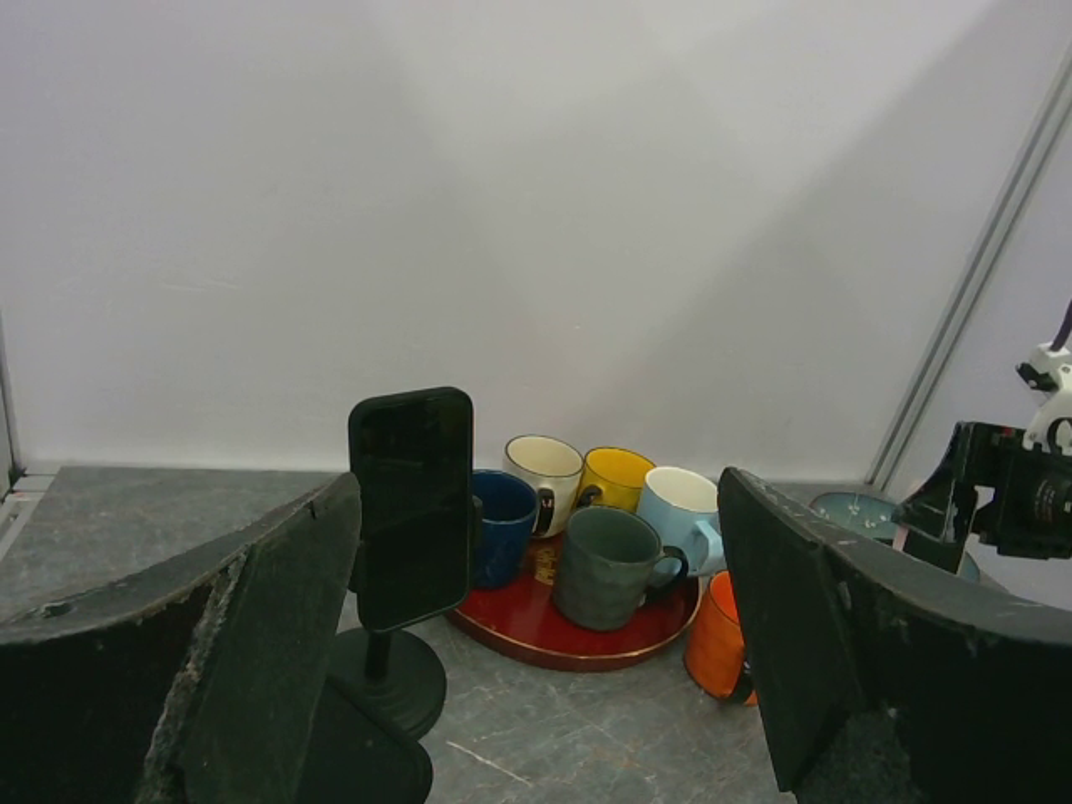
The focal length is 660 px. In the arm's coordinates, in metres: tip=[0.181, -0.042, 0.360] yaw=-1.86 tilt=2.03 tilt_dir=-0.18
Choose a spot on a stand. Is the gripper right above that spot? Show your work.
Stand: pixel (392, 669)
Spot straight below the gripper: below the image
Offset right in the image ~ -0.054 m
Offset up in the image ~ 0.256 m
Image right, in the arm's axes = (cos(yaw), sin(yaw)) = (cos(-1.86), sin(-1.86)) = (-0.285, -0.958)
Image up, in the arm's axes = (-sin(yaw), cos(yaw)) = (0.958, -0.285)
Move = offset right * image right + offset up * image up = -0.054 * (-0.285, -0.958) + 0.256 * (0.958, -0.285) = (0.261, -0.021) m
New position = tip + move = (0.181, -0.042) + (0.261, -0.021) = (0.442, -0.063) m
Distance to move = sqrt(0.261**2 + (-0.021)**2) = 0.262 m
Lined up (within 0.02 m)? 0.262 >= 0.02, so no
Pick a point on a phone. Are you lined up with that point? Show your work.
Phone: pixel (411, 439)
Spot straight below the gripper: below the image
Offset right in the image ~ -0.057 m
Offset up in the image ~ 0.208 m
Image right, in the arm's axes = (cos(yaw), sin(yaw)) = (cos(-1.86), sin(-1.86)) = (-0.285, -0.958)
Image up, in the arm's axes = (-sin(yaw), cos(yaw)) = (0.958, -0.285)
Move = offset right * image right + offset up * image up = -0.057 * (-0.285, -0.958) + 0.208 * (0.958, -0.285) = (0.216, -0.005) m
New position = tip + move = (0.181, -0.042) + (0.216, -0.005) = (0.397, -0.047) m
Distance to move = sqrt(0.216**2 + (-0.005)**2) = 0.216 m
Lined up (within 0.02 m)? 0.216 >= 0.02, so no
